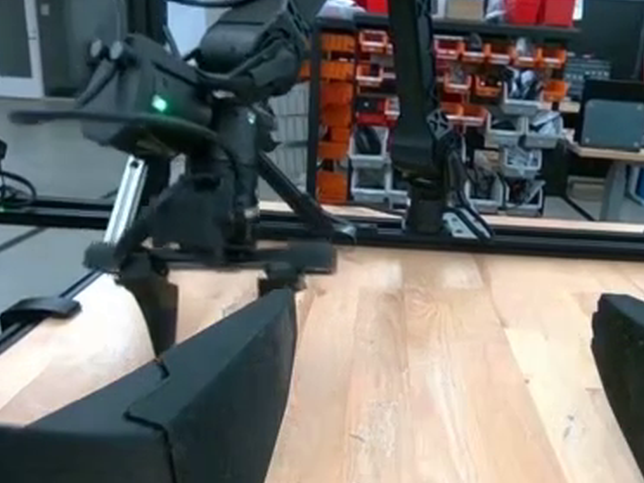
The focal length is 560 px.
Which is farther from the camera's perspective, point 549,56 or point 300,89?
point 300,89

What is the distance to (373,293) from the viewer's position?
0.601 meters

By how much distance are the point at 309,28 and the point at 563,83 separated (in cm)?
200.3

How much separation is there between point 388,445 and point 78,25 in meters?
5.644

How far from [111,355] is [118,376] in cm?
3.3

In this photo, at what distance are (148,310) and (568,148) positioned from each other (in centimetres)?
206.0

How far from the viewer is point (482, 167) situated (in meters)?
2.336

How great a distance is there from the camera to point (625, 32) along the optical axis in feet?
14.295

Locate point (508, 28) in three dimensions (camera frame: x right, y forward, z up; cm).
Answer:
(72.1, 206.5, 82.5)

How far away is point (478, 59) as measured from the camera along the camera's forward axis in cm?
212.8

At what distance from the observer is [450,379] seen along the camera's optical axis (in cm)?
44.6

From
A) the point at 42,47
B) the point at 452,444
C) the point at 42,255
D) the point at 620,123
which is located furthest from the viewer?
the point at 42,47

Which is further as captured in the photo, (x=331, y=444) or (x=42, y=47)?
(x=42, y=47)

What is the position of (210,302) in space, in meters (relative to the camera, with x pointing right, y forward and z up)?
(-0.108, 0.575, -0.059)

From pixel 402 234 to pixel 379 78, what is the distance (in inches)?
71.14

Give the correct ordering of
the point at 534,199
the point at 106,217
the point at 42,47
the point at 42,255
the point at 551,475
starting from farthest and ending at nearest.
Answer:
the point at 42,47 > the point at 42,255 > the point at 534,199 > the point at 106,217 > the point at 551,475

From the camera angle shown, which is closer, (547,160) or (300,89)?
(547,160)

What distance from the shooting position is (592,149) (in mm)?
2053

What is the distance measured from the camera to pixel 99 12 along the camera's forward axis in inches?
200.78

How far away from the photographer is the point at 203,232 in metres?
0.375

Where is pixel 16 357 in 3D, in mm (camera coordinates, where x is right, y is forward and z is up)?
(-240, 477, -91)

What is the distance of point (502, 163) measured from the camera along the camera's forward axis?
7.349 feet

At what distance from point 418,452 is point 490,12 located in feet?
7.184
